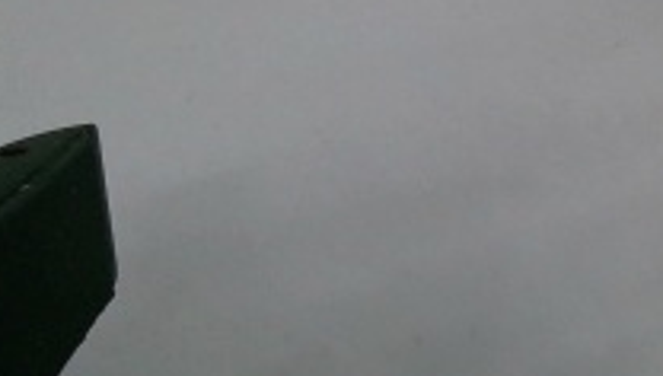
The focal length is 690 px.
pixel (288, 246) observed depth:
15 centimetres
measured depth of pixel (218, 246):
15 centimetres
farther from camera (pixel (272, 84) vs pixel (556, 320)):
pixel (272, 84)
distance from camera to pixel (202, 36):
17 centimetres
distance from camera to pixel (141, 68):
17 centimetres
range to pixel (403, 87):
17 centimetres
